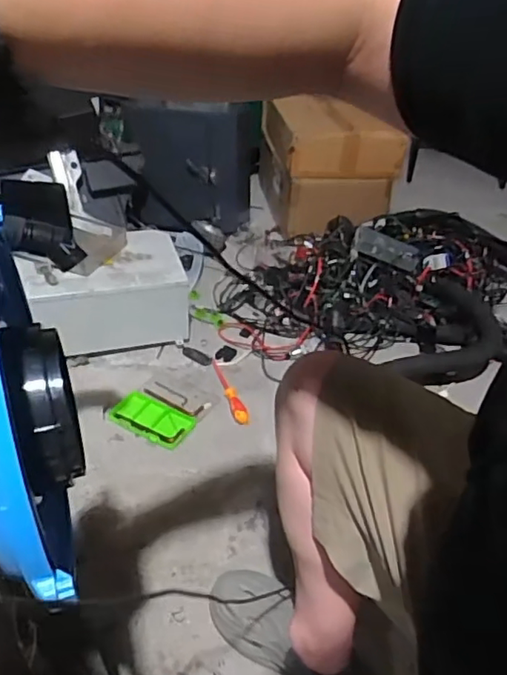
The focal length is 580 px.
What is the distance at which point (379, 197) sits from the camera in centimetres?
192.7

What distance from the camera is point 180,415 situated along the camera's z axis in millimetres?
1347

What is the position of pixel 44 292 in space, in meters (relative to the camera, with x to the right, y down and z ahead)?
(-0.485, -0.105, 1.361)

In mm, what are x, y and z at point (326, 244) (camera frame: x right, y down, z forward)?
(223, -285, 1776)

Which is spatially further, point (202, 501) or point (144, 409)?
point (144, 409)

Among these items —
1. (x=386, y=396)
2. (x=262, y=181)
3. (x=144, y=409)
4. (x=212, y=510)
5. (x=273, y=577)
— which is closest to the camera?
(x=386, y=396)

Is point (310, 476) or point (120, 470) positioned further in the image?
point (120, 470)

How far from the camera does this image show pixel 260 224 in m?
2.12

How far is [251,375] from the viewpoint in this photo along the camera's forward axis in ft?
4.89

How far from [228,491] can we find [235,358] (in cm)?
42.3

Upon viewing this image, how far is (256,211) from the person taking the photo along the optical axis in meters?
2.27

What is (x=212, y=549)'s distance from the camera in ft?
3.53

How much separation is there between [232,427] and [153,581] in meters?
0.40

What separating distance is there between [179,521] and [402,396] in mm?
611

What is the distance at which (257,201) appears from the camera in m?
2.23

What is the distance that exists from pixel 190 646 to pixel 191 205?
142.5 cm

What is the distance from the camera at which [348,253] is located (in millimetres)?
1707

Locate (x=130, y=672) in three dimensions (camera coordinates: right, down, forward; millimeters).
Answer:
(-196, 533, 923)

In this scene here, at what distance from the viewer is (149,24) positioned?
0.30 metres

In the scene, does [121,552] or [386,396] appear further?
[121,552]

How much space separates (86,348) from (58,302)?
0.491 feet

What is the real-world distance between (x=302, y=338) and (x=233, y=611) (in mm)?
794

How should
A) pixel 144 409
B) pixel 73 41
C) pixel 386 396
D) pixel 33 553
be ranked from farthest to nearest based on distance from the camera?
pixel 144 409 → pixel 386 396 → pixel 33 553 → pixel 73 41
